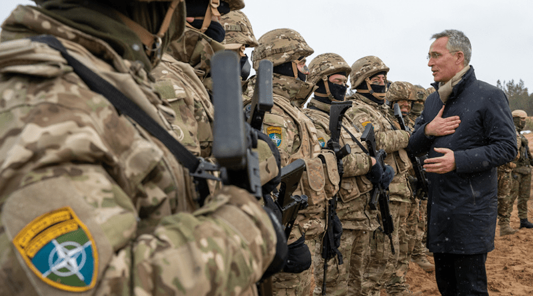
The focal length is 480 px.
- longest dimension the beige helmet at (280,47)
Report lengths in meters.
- Approximately 0.28 meters.
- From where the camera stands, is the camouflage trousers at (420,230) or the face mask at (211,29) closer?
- The face mask.
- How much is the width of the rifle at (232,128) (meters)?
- 0.07 meters
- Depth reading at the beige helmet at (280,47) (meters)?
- 2.40 meters or so.
